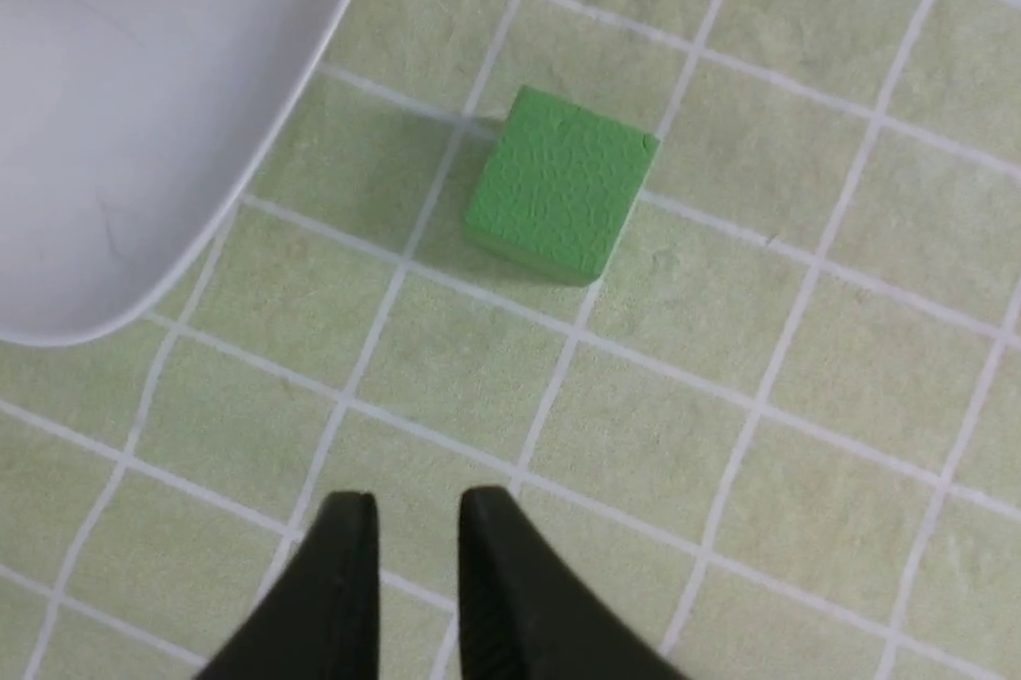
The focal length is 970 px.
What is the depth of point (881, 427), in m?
0.246
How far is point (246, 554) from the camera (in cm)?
25.7
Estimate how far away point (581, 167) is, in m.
0.222
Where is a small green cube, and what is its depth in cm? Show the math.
Position in the image: (569, 163)
Endpoints: (489, 157), (626, 216)
Size in the image = sqrt((626 - 489)**2 + (216 - 157)**2) = 149 px
Real size ~ 3.4 cm
Distance = focal length * real size / size in the image = 970 * 3.4 / 149 = 22.1 cm
